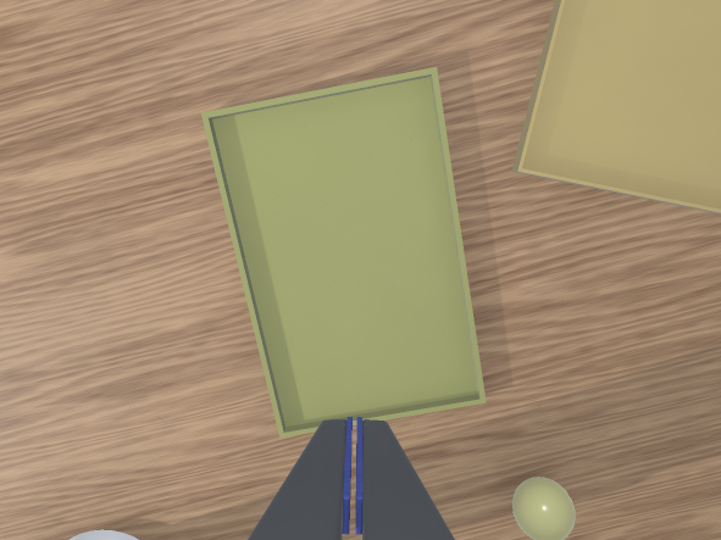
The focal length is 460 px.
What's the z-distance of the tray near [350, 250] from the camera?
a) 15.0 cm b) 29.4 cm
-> b
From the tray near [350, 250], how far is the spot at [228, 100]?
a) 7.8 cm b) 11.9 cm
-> b
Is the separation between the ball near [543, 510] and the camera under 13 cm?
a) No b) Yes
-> a
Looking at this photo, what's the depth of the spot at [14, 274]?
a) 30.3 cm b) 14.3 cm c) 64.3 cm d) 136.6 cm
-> a
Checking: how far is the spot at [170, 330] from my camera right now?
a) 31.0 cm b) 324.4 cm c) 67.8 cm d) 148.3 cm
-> a
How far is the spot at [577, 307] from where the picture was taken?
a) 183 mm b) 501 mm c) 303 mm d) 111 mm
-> c
